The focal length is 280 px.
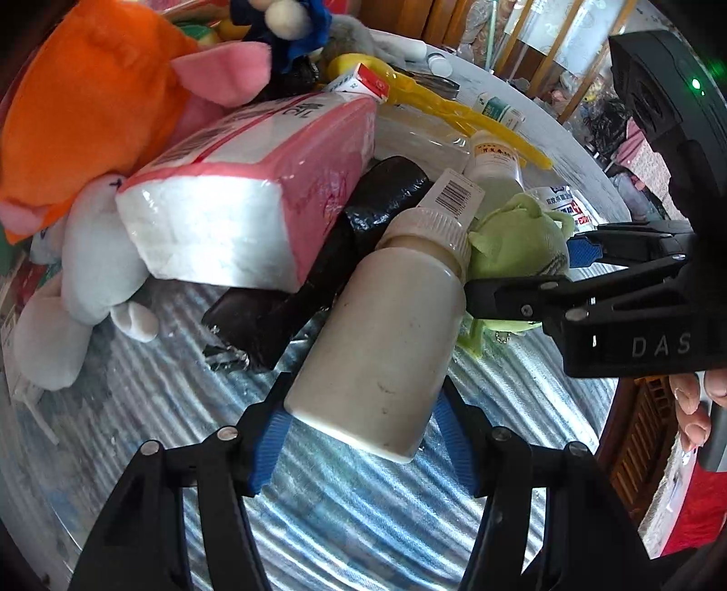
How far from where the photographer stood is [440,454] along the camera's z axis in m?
0.121

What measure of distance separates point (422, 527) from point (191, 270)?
0.159 metres

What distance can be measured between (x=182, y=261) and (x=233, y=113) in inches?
3.24

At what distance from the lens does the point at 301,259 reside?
0.289 feet

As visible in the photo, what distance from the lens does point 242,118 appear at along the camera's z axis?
0.302 ft

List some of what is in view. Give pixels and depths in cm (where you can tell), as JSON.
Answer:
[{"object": "green plush toy", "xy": [514, 237]}, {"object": "striped round table", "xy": [318, 523], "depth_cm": 9.9}, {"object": "plain white plastic bottle", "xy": [377, 337], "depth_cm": 9.2}]

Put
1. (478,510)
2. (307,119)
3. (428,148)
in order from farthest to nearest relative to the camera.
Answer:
(428,148) → (478,510) → (307,119)

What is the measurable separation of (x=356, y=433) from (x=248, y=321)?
0.187ft

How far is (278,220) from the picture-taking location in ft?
0.237

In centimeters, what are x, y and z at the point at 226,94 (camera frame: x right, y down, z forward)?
(-6.8, -10.5, 9.6)

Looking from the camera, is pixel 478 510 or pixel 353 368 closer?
pixel 353 368

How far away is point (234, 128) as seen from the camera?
0.081 metres

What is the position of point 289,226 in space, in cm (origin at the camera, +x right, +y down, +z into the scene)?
(-2.1, -2.3, 7.5)

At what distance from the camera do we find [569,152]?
0.311 meters

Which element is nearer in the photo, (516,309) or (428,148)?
(516,309)

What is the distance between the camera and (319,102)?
10.2cm

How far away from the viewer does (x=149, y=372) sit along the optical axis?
4.37 inches

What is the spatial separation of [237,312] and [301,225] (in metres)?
0.045
